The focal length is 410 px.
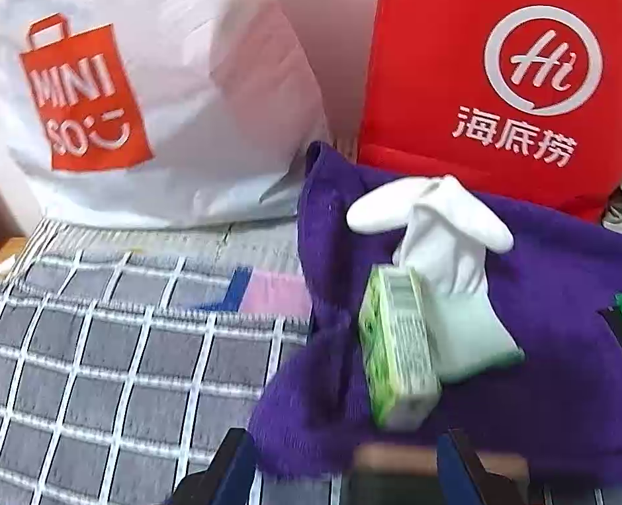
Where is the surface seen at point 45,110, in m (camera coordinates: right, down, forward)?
(-0.161, -0.096, 0.201)

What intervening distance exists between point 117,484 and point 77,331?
0.344 feet

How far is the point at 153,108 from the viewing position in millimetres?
196

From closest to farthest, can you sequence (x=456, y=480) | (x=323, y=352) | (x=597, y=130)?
(x=456, y=480) → (x=323, y=352) → (x=597, y=130)

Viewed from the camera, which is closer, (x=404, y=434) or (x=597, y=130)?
(x=404, y=434)

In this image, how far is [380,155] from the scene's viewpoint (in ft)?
1.014

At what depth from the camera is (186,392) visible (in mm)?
214

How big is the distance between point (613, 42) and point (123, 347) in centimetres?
38.1

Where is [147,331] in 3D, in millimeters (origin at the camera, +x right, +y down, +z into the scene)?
(-104, 46, 239)

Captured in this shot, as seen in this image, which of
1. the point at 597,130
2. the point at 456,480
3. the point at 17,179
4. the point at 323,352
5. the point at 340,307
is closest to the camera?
the point at 456,480

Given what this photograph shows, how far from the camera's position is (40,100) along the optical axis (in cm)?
19.7

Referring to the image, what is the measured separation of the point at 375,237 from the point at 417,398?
0.509 ft

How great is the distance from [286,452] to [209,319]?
0.351 ft

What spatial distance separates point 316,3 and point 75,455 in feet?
1.261

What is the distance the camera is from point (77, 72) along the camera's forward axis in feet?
0.574

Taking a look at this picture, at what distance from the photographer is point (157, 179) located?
0.239 m

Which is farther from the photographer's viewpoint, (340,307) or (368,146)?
(368,146)

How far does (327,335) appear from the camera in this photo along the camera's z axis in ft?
0.671

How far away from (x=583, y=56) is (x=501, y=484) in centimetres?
27.2

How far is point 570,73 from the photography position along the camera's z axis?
22.1cm

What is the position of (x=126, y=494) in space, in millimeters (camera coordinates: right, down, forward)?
(-102, 121, 171)

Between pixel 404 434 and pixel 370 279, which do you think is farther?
pixel 370 279

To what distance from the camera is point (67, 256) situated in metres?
0.273
